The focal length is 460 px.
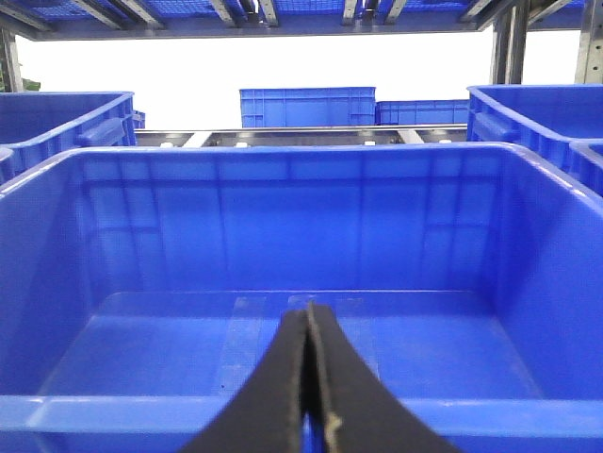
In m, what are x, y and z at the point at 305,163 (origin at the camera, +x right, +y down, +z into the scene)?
(0.007, -0.049, 0.441)

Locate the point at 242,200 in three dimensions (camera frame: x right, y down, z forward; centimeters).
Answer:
(-5.5, -1.5, 45.7)

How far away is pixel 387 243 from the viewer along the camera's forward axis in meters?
0.47

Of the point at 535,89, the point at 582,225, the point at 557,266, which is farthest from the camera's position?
the point at 535,89

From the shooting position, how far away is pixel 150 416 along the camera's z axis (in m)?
0.17

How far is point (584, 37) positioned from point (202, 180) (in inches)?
48.33

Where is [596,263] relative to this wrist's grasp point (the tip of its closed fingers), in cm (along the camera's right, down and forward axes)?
(18.9, -0.1, 18.5)

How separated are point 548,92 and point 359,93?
0.81 metres

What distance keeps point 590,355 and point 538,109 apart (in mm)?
551

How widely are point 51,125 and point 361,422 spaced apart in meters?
0.84

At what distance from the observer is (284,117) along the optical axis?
1518 mm

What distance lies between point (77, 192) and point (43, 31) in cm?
208.1

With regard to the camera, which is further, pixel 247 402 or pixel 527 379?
pixel 527 379

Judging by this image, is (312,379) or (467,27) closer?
(312,379)

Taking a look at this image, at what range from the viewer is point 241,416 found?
0.07m

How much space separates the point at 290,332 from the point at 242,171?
0.36 metres

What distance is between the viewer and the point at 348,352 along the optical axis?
90 millimetres

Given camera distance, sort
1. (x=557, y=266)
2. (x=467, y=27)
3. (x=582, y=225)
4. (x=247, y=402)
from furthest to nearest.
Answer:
(x=467, y=27) > (x=557, y=266) > (x=582, y=225) > (x=247, y=402)

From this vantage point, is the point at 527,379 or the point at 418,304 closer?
the point at 527,379

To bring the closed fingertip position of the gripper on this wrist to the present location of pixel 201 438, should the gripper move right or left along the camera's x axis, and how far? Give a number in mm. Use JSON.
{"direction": "left", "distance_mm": 17}

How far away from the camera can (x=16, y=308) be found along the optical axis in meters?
0.35

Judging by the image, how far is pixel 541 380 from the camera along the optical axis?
36.8cm

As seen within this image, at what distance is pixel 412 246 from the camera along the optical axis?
47.4cm

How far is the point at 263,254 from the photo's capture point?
48.0cm

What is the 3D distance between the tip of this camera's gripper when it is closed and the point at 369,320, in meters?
0.35

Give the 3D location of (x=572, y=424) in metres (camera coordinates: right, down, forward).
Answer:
(0.090, 0.069, 0.154)

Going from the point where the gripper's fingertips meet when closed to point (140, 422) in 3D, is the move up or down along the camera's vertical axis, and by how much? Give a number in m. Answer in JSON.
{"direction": "down", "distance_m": 0.041}
